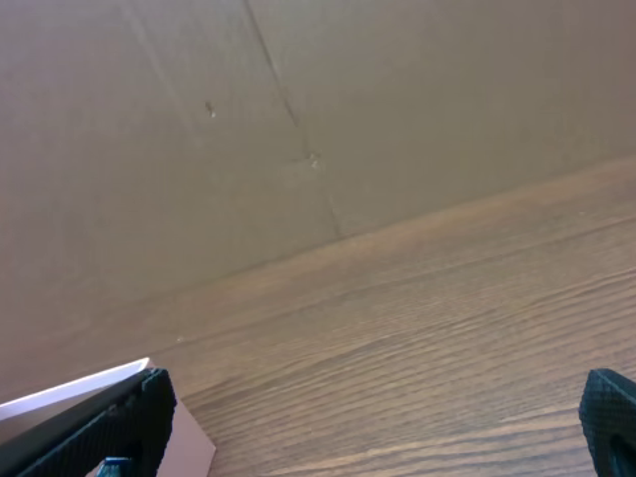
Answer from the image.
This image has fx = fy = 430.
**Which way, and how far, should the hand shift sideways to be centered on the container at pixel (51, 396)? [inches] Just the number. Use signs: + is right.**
-9.7

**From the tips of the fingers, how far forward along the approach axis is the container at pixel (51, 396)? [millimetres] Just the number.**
173

